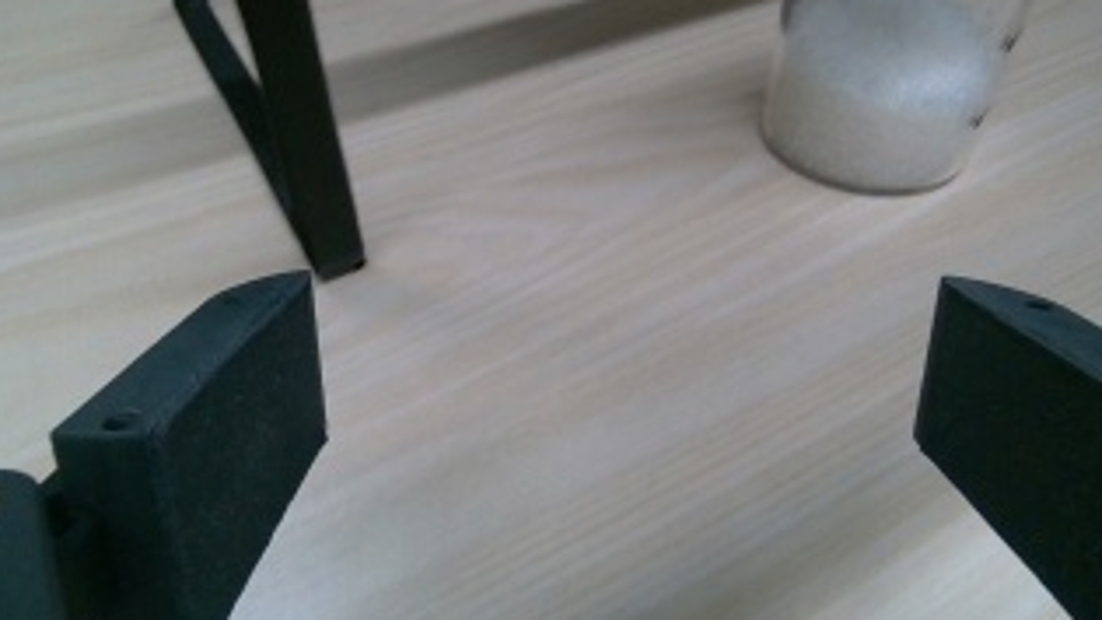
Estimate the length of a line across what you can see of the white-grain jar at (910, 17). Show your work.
Physical size ≈ 6.4 cm
Endpoints: (782, 1), (1021, 31)
Size in pixels = √((1021 − 782)² + (31 − 1)²) = 241 px
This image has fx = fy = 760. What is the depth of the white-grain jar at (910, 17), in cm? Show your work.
Depth = focal length × physical size ÷ size in pixels = 760 × 6.4 ÷ 241 = 20.2 cm
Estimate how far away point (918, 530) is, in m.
0.15
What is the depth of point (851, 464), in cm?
15.8
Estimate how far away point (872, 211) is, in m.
0.22
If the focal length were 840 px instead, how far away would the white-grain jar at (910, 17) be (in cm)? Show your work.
Depth = focal length × physical size ÷ size in pixels = 840 × 6.4 ÷ 241 = 22.3 cm
